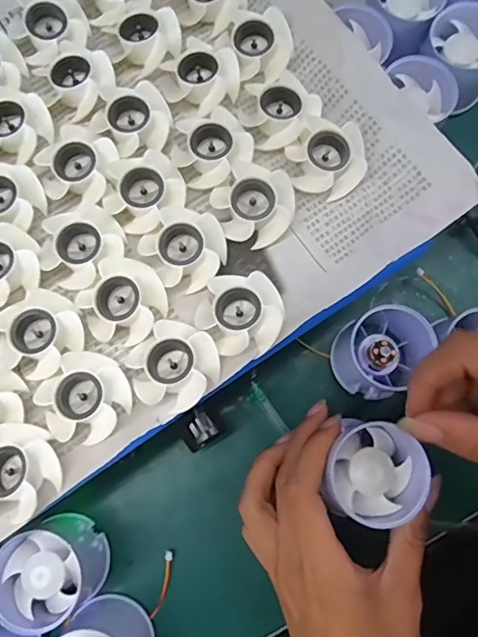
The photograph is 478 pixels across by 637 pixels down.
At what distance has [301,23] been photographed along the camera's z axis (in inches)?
11.60

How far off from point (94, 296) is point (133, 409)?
6.0 centimetres

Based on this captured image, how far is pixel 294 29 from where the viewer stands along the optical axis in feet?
0.976

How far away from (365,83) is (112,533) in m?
0.312

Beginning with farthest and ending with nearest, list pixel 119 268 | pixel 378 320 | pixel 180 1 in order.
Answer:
pixel 378 320
pixel 180 1
pixel 119 268

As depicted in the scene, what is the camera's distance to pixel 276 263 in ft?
0.902

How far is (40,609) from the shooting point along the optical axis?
0.946 ft

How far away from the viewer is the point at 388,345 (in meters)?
0.319

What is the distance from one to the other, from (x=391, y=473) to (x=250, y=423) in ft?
0.348

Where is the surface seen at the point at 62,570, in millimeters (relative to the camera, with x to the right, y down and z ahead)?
(-100, 142, 287)

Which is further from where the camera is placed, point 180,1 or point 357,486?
point 180,1

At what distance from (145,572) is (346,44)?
340 mm

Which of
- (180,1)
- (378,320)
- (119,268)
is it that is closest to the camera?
(119,268)

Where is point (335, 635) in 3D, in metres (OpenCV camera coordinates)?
(0.045, 0.149, 0.238)

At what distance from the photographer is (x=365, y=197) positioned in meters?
0.283

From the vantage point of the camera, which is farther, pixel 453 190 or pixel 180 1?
pixel 180 1

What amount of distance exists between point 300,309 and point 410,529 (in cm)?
12.6

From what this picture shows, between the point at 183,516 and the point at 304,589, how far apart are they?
0.111 metres

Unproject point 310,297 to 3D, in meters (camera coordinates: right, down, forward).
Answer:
(0.038, -0.011, 0.266)

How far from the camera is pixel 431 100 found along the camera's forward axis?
34.8cm

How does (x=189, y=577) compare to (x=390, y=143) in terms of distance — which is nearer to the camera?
(x=390, y=143)

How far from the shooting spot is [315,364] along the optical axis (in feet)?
1.143

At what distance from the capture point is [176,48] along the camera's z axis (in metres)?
0.295
